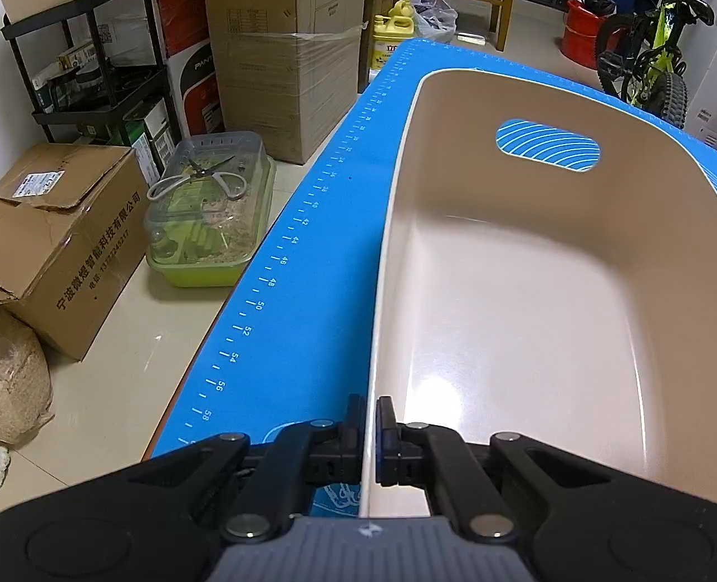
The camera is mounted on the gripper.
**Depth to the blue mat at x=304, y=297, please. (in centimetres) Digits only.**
27.0

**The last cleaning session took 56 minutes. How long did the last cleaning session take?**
56 minutes

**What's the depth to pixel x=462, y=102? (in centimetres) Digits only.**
24.7

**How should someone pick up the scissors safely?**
Hold them by the handles with the blades closed and pointing away from people.

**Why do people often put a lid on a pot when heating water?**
A lid keeps the heat in, so the water boils sooner.

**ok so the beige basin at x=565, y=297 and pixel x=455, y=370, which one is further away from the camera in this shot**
beige basin at x=565, y=297

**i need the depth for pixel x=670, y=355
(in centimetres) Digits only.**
21.8

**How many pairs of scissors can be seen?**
One pair

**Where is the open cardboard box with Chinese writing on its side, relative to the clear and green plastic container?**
The cardboard box is next to the container, on its left.

